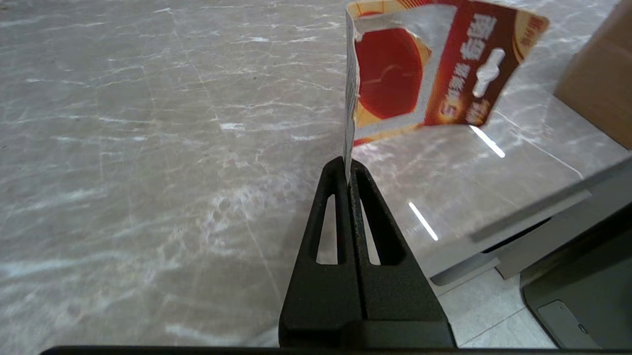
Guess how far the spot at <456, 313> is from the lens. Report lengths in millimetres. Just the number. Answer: 980
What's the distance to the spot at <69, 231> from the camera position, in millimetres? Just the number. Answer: 161
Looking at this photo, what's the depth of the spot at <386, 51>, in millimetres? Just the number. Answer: 152
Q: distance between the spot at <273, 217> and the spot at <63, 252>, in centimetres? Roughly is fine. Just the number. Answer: 10
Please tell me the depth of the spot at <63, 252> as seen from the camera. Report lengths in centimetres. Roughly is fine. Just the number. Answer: 15
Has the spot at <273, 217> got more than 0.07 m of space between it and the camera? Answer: yep
